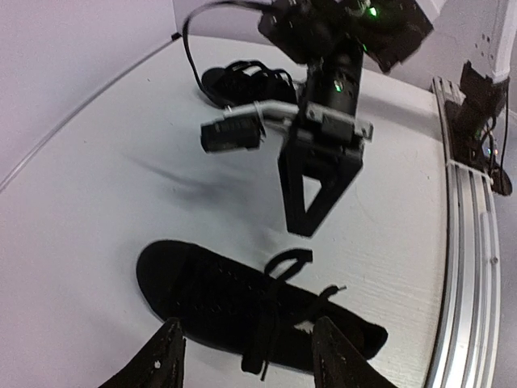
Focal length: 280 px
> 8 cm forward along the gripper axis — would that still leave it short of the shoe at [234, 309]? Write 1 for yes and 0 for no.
1
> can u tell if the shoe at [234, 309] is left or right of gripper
From the hand's current position, the shoe at [234, 309] is to the left.
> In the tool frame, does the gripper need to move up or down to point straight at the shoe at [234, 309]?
In the gripper's own frame, the vertical direction toward the shoe at [234, 309] is down.
